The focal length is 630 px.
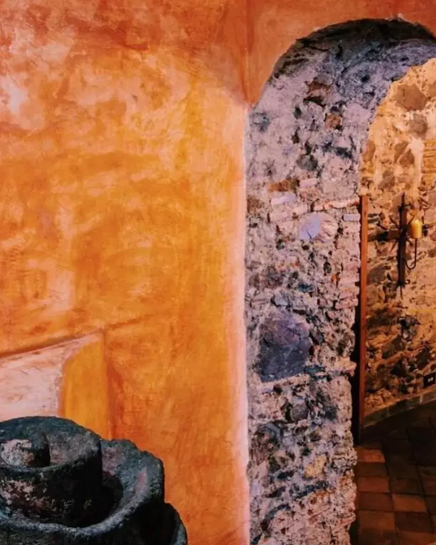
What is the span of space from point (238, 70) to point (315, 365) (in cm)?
158

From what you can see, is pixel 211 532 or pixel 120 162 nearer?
pixel 120 162

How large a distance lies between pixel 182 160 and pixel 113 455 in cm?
163

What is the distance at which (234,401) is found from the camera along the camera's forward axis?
3.15 metres

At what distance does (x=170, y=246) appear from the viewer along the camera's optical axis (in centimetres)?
277

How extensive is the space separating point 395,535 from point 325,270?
2.49 m

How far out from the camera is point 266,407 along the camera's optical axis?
3244 mm

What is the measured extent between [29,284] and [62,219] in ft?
0.91

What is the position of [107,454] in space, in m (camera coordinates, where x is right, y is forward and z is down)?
(-0.26, 1.45, 0.43)

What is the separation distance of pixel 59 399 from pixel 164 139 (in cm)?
118

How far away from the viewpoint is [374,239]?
6164mm

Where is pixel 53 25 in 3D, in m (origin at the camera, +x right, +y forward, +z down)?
(-0.60, 2.29, -0.90)

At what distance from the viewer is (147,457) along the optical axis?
4.67 feet

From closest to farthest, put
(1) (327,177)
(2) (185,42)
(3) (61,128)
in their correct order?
(3) (61,128) < (2) (185,42) < (1) (327,177)

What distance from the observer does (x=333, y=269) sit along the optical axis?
11.3 ft

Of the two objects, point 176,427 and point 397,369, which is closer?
point 176,427

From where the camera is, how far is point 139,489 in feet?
4.28

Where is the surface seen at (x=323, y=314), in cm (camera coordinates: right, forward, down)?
(57, 343, 23)

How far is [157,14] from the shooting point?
8.63 ft

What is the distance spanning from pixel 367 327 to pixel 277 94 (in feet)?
12.1

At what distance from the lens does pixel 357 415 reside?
20.3 feet

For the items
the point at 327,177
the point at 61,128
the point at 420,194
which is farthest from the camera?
the point at 420,194

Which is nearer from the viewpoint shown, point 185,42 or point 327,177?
point 185,42
